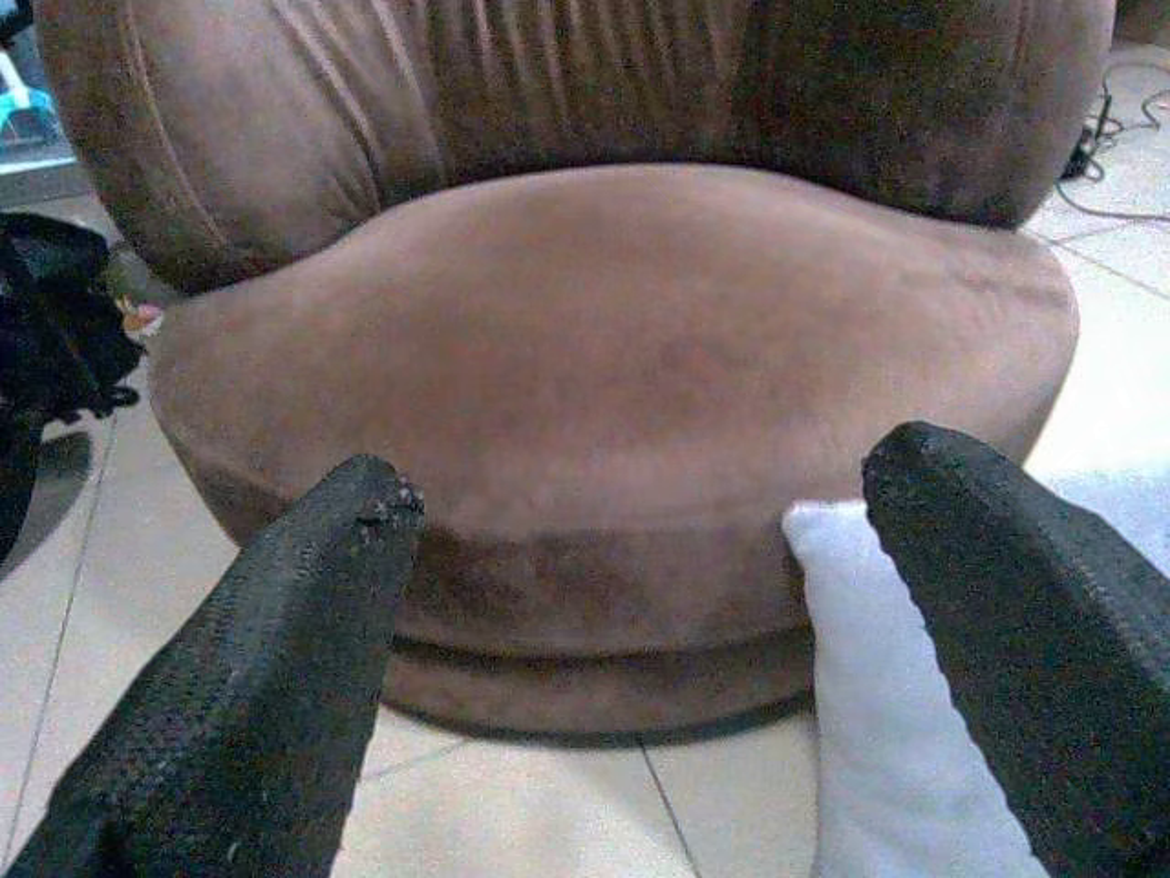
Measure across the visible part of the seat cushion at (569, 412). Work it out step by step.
Real size ≈ 66.6 cm
Endpoints: (167, 432), (1057, 389)
Apparent size = √((1057 - 167)² + (432 - 389)²) = 891 px
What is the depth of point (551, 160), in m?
0.834
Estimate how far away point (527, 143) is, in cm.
82.1
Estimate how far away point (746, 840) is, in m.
0.640
